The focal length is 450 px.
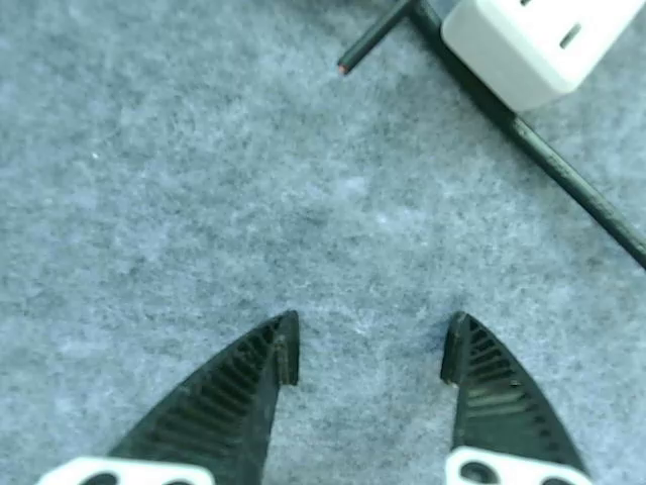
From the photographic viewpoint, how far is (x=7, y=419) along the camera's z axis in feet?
0.469

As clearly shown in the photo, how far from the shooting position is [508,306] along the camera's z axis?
0.146 metres

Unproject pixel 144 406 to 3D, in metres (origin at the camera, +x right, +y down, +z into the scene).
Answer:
(-0.060, 0.051, 0.144)

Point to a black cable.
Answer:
[575, 193]

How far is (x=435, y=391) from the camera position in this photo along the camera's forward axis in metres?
0.148

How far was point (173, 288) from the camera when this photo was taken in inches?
5.56

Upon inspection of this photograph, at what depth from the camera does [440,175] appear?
0.140m

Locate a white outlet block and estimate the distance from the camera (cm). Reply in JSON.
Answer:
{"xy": [525, 41], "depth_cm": 10.5}

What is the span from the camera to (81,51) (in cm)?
13.2

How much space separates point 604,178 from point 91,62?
15.8 centimetres

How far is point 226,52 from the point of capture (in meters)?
0.134

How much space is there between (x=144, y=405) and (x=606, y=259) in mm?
153

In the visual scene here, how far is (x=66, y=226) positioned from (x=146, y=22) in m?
0.065

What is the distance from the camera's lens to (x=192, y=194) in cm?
13.8

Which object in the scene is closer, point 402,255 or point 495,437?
point 495,437

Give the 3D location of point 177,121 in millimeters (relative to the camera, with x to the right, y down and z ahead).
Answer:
(-47, -36, 135)

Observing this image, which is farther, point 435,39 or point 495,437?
point 435,39

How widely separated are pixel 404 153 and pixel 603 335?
0.287 feet

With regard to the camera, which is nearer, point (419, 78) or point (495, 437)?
point (495, 437)
